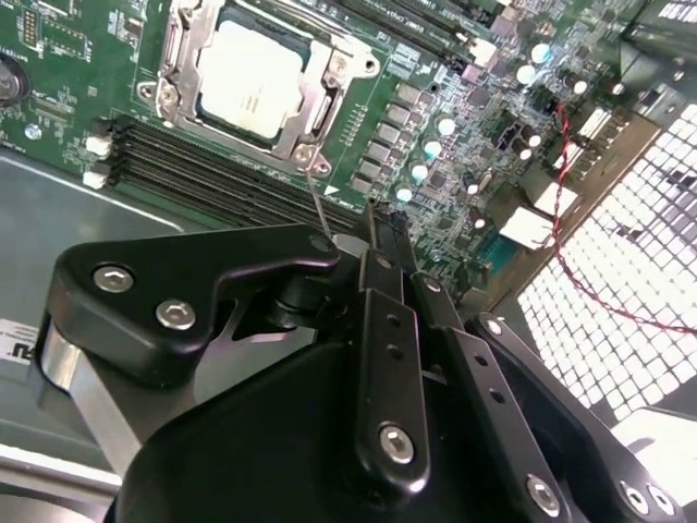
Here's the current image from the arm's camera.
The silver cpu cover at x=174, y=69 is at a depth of one hundred ninety-eight millimetres.
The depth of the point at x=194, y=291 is seventy-nine millimetres.
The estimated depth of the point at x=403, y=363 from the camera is eighty-one millimetres.
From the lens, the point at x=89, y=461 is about one hundred thirty millimetres away.
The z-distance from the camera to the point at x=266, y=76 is one hundred ninety-six millimetres.
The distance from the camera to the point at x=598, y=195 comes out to one hundred ninety-four millimetres.
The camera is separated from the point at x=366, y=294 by ninety-nine millimetres.
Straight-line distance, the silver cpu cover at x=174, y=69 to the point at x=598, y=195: two hundred three millimetres.
